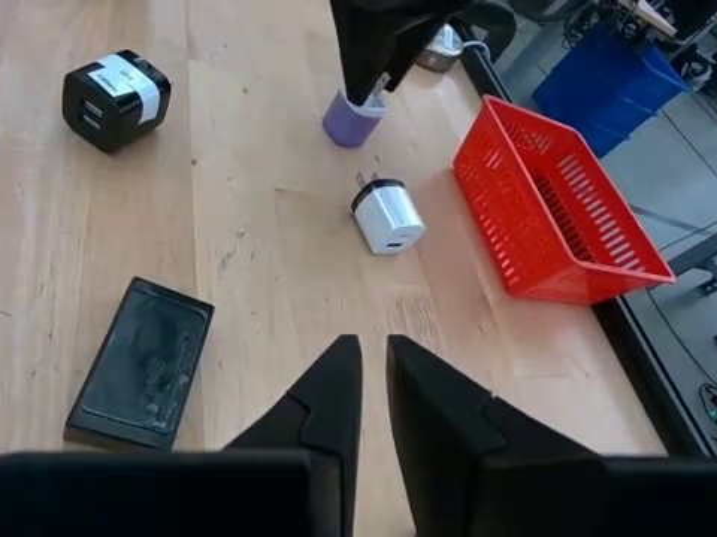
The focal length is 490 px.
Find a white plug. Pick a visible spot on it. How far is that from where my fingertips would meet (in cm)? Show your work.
Where the fingertips would meet: pixel (372, 353), depth: about 10.9 cm
White plug: pixel (384, 208), depth: about 27.1 cm
Ahead = object depth - fingertip depth = 27.1 - 10.9 = 16.2 cm
Right of the fingertips: about 2.3 cm
Down from the fingertips: about -5.4 cm
Distance = sqrt(ahead^2 + right^2 + down^2) = sqrt(16.2^2 + 2.3^2 + (-5.4)^2) = 17.2 cm
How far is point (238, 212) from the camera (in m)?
0.254
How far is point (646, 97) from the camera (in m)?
2.614
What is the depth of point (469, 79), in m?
0.508
